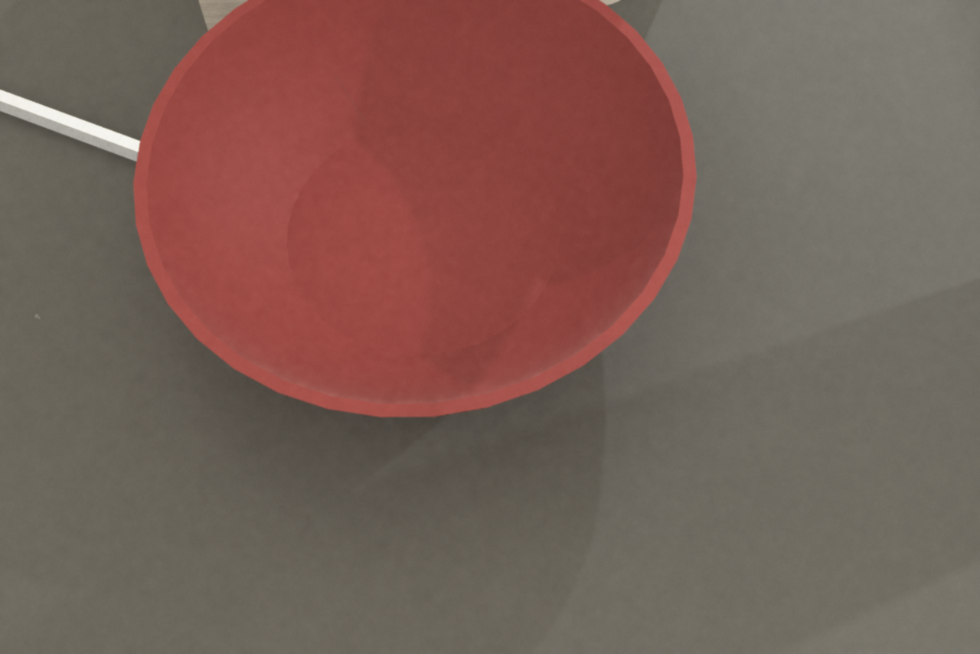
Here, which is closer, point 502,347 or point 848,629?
point 848,629

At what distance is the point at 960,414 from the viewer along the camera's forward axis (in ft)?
1.017

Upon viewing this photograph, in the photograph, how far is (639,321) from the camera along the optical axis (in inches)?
12.72

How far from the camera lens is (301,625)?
29.0cm

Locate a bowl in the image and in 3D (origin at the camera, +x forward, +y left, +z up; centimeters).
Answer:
(414, 195), at (33.6, 1.9, 3.4)

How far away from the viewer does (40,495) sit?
1.001 ft

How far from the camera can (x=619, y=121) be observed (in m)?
0.325

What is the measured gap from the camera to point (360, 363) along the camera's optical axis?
0.310 m

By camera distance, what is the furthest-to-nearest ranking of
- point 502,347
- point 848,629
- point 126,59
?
point 126,59, point 502,347, point 848,629

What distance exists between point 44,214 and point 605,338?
0.156m

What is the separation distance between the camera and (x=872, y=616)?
288 millimetres

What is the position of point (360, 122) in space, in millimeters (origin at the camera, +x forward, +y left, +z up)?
(345, 34, 53)

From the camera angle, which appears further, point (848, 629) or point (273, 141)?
point (273, 141)

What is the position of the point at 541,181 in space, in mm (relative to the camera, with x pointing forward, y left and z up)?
(338, -13, 37)

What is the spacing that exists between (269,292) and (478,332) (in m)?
0.052

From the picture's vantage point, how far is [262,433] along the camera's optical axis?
31.1 centimetres

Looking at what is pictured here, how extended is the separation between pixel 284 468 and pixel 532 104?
0.113m

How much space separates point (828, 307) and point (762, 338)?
19 mm
